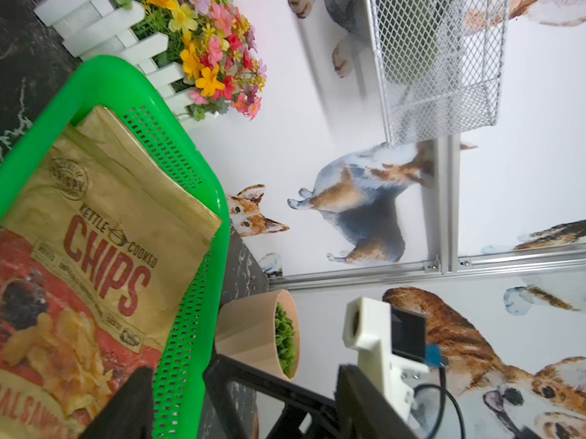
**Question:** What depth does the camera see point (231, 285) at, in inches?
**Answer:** Approx. 25.0in.

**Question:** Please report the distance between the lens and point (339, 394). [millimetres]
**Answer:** Approx. 100mm.

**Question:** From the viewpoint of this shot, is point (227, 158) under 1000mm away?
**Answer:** Yes.

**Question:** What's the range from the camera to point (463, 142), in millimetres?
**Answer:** Approx. 541mm.

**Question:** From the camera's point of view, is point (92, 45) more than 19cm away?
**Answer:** Yes.

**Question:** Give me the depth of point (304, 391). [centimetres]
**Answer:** Approx. 18.2cm.

